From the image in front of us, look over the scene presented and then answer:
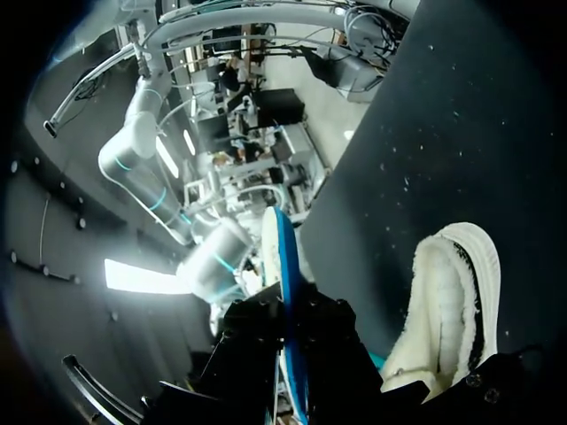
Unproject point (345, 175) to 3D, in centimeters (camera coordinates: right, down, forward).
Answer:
(9.2, -7.0, 29.4)

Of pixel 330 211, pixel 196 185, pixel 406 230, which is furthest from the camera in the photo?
pixel 196 185

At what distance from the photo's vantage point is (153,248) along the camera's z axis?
3.262 m

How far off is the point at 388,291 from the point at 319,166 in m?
1.749

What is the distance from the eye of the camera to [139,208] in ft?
9.589

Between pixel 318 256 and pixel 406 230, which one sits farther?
pixel 318 256

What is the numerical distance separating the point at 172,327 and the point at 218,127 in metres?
4.069

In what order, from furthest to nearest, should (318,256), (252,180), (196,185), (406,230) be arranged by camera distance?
1. (252,180)
2. (196,185)
3. (318,256)
4. (406,230)

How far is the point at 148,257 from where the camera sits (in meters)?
2.960

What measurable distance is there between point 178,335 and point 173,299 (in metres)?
0.886

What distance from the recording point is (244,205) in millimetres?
4099

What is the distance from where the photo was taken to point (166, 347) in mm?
2464

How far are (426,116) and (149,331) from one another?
396.4cm

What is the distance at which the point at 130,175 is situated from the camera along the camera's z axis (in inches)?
14.67

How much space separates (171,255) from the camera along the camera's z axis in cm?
406.3

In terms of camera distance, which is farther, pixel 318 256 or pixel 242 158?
pixel 242 158

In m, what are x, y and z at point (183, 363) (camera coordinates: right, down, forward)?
(-2.347, 3.230, 2.715)

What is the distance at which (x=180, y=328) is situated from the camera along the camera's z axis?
336.4cm

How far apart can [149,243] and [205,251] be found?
3.942m

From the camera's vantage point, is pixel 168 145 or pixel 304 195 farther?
pixel 168 145

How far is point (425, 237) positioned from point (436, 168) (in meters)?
0.076

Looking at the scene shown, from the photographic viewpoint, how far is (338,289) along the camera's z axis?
0.449 meters

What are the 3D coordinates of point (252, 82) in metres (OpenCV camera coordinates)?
(-0.792, -2.955, 3.247)
